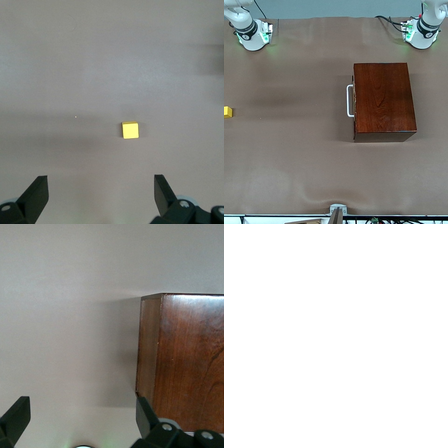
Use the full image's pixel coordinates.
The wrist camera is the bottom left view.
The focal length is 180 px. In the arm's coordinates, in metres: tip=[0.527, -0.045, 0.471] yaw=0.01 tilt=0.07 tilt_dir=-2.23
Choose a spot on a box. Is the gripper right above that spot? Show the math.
Box: pixel (195, 364)
Where the gripper would land: (97, 336)
Offset right in the picture ≈ 0.238 m
Offset up in the picture ≈ -0.040 m
Picture right, in the arm's axes = (cos(yaw), sin(yaw)) = (cos(0.01), sin(0.01)) = (1.000, 0.010)
Picture up, in the arm's axes = (-sin(yaw), cos(yaw)) = (-0.010, 1.000)
Move = offset right × picture right + offset up × picture up = 0.238 × (1.000, 0.010) + (-0.040) × (-0.010, 1.000) = (0.238, -0.038) m
Goal = tip + move = (0.527, -0.045) + (0.238, -0.038) = (0.765, -0.083) m
Length of the move = √(0.238² + (-0.038)²) = 0.241 m
Lined up (within 0.02 m)? 0.241 ≥ 0.02, so no
